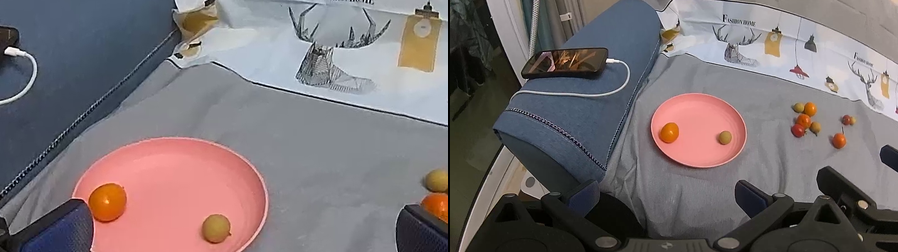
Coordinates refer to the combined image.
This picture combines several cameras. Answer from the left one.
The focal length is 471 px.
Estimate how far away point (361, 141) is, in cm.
57.0
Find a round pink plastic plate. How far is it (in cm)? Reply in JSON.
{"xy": [243, 184], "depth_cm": 48.3}
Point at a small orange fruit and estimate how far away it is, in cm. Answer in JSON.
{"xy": [108, 201], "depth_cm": 43.3}
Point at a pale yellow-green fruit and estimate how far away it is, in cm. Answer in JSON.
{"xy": [217, 228], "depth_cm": 41.9}
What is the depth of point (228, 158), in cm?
50.6
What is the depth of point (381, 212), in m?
0.46
